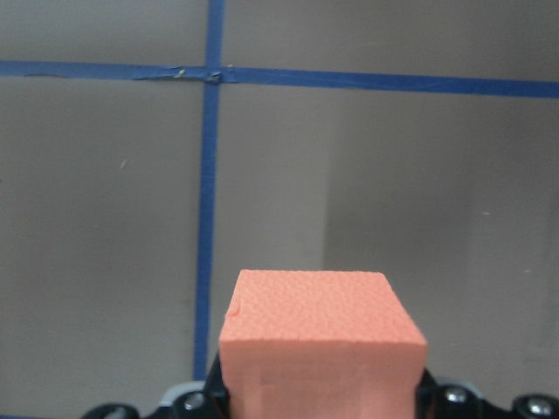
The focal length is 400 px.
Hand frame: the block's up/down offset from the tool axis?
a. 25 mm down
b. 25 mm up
b. 25 mm up

